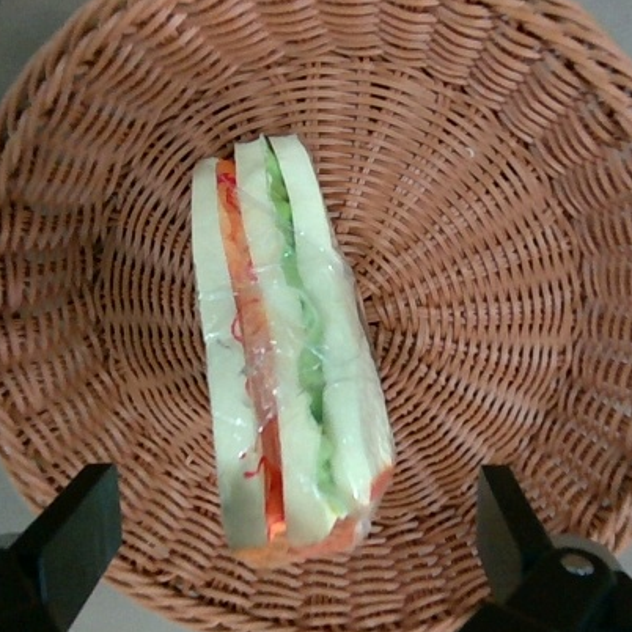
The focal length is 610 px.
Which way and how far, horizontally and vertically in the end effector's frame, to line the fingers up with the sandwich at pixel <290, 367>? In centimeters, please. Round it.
1 centimeter to the left / 2 centimeters up
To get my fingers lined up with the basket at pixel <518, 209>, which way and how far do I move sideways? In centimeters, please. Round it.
8 centimeters to the right
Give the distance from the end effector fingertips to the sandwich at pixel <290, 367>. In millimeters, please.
33 millimeters
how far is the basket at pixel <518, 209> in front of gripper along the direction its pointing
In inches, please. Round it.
4 inches
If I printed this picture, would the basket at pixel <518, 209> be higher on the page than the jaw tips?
yes
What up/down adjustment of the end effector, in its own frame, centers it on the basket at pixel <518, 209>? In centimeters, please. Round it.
6 centimeters up
